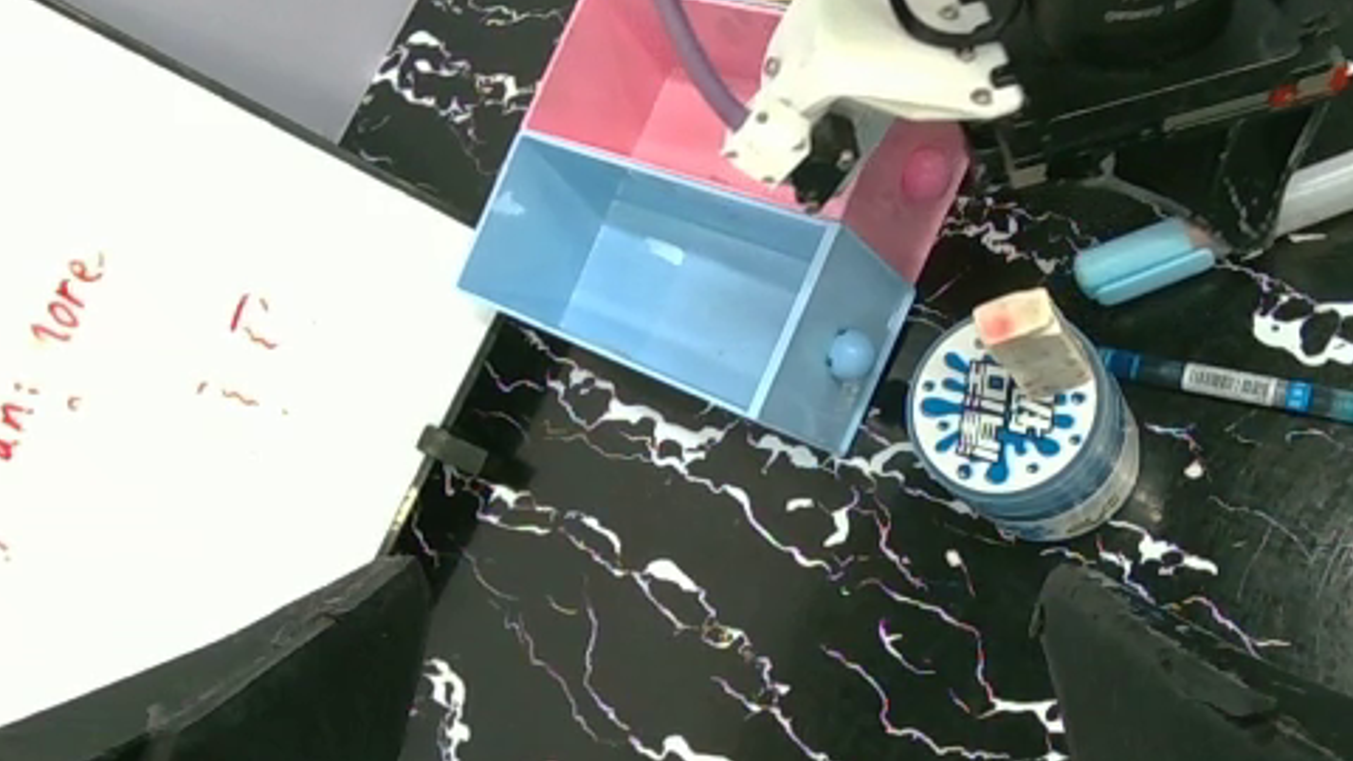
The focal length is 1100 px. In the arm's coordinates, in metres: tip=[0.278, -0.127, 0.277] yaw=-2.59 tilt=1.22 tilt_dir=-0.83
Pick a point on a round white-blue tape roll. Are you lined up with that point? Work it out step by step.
Round white-blue tape roll: at (1047, 466)
Spot straight below the gripper: (1096, 718)
Offset right in the picture ~ 0.003 m
Offset up in the picture ~ 0.070 m
Picture right, in the arm's axes = (cos(yaw), sin(yaw)) = (cos(-2.59), sin(-2.59)) = (-0.852, -0.524)
Picture up, in the arm's axes = (-sin(yaw), cos(yaw)) = (0.524, -0.852)
Move = offset right * picture right + offset up * picture up = 0.003 * (-0.852, -0.524) + 0.070 * (0.524, -0.852) = (0.034, -0.061) m
Target = tip + move = (0.278, -0.127) + (0.034, -0.061) = (0.312, -0.188) m
Distance to move = sqrt(0.034**2 + (-0.061)**2) = 0.070 m
Lined up (within 0.02 m)? 0.070 >= 0.02, so no
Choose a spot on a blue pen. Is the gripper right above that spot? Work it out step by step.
Blue pen: at (1286, 396)
Spot straight below the gripper: (1096, 718)
Offset right in the picture ~ 0.072 m
Offset up in the picture ~ 0.102 m
Picture right, in the arm's axes = (cos(yaw), sin(yaw)) = (cos(-2.59), sin(-2.59)) = (-0.852, -0.524)
Picture up, in the arm's axes = (-sin(yaw), cos(yaw)) = (0.524, -0.852)
Move = offset right * picture right + offset up * picture up = 0.072 * (-0.852, -0.524) + 0.102 * (0.524, -0.852) = (-0.008, -0.125) m
Target = tip + move = (0.278, -0.127) + (-0.008, -0.125) = (0.270, -0.252) m
Distance to move = sqrt((-0.008)**2 + (-0.125)**2) = 0.125 m
Lined up (within 0.02 m)? 0.125 >= 0.02, so no
